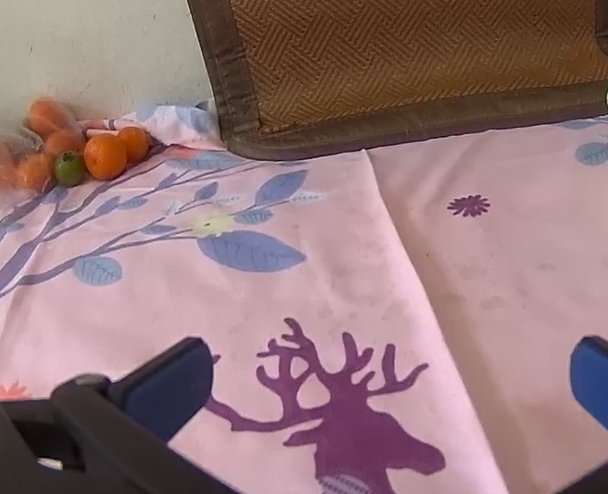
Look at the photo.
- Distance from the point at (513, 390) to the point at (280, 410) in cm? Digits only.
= 9.6
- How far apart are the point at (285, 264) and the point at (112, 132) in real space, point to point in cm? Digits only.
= 24.7
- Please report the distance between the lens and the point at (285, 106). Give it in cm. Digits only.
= 48.0
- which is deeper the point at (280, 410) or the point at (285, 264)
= point at (285, 264)
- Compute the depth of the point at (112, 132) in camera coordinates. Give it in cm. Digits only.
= 46.9
